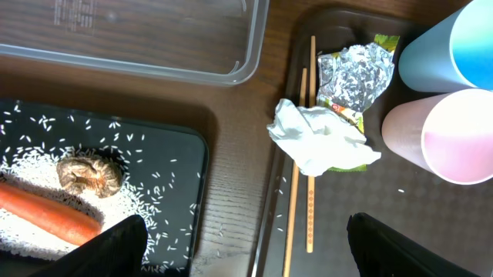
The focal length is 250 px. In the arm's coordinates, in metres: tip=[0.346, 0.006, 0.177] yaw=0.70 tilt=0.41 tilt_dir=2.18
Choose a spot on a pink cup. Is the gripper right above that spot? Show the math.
Pink cup: pixel (437, 128)
Spot straight below the gripper: (240, 161)
Error right in the image ≈ 0.188 m
Error up in the image ≈ 0.039 m
Image right, in the arm's axes = (cos(yaw), sin(yaw)) = (cos(0.70), sin(0.70)) = (0.765, 0.644)
Image up, in the arm's axes = (-sin(yaw), cos(yaw)) = (-0.644, 0.765)
Move = error right × image right + error up × image up = 0.188 × (0.765, 0.644) + 0.039 × (-0.644, 0.765) = (0.119, 0.151) m
Target = tip + move = (0.346, 0.006) + (0.119, 0.151) = (0.465, 0.157) m
Distance to move = √(0.119² + 0.151²) = 0.192 m
Lined up (within 0.02 m)? 0.192 ≥ 0.02, so no
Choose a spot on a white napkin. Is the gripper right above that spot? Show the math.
White napkin: pixel (317, 138)
Spot straight below the gripper: (240, 161)
Error right in the image ≈ 0.074 m
Error up in the image ≈ 0.028 m
Image right, in the arm's axes = (cos(yaw), sin(yaw)) = (cos(0.70), sin(0.70)) = (0.765, 0.644)
Image up, in the arm's axes = (-sin(yaw), cos(yaw)) = (-0.644, 0.765)
Move = error right × image right + error up × image up = 0.074 × (0.765, 0.644) + 0.028 × (-0.644, 0.765) = (0.039, 0.069) m
Target = tip + move = (0.346, 0.006) + (0.039, 0.069) = (0.385, 0.075) m
Distance to move = √(0.039² + 0.069²) = 0.079 m
Lined up (within 0.02 m)? 0.079 ≥ 0.02, so no
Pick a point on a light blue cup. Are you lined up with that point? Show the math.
Light blue cup: pixel (445, 61)
Spot straight below the gripper: (240, 161)
Error right in the image ≈ 0.161 m
Error up in the image ≈ 0.092 m
Image right, in the arm's axes = (cos(yaw), sin(yaw)) = (cos(0.70), sin(0.70)) = (0.765, 0.644)
Image up, in the arm's axes = (-sin(yaw), cos(yaw)) = (-0.644, 0.765)
Move = error right × image right + error up × image up = 0.161 × (0.765, 0.644) + 0.092 × (-0.644, 0.765) = (0.064, 0.174) m
Target = tip + move = (0.346, 0.006) + (0.064, 0.174) = (0.410, 0.180) m
Distance to move = √(0.064² + 0.174²) = 0.185 m
Lined up (within 0.02 m)? 0.185 ≥ 0.02, so no
